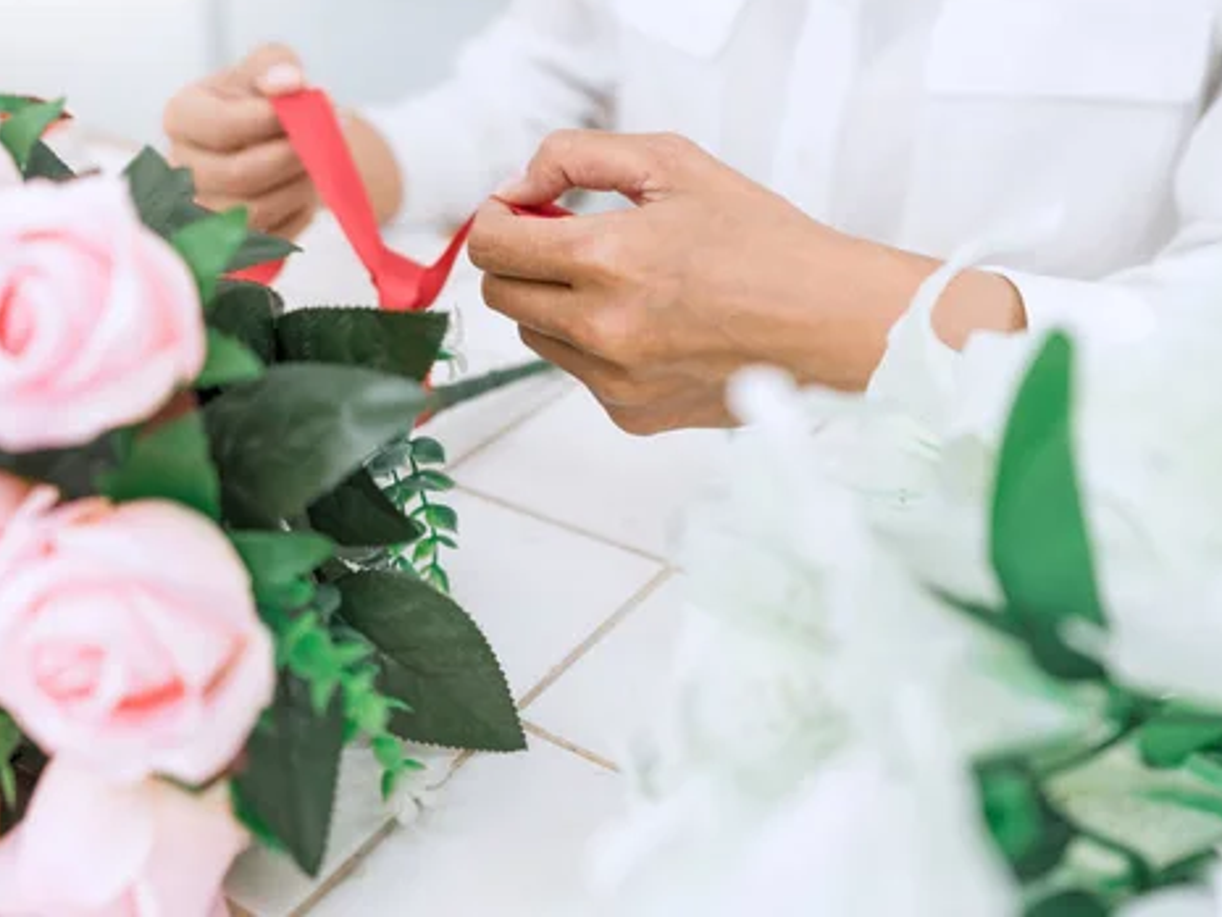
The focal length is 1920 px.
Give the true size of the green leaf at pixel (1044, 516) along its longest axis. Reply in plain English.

That's around 8.3 centimetres.

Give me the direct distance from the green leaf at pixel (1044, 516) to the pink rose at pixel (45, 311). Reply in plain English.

About 25.7 centimetres.

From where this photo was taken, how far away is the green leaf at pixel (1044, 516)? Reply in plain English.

I'd say 47.5 centimetres.

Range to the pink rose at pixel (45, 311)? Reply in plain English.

The camera is 49.3 centimetres from the pink rose at pixel (45, 311).

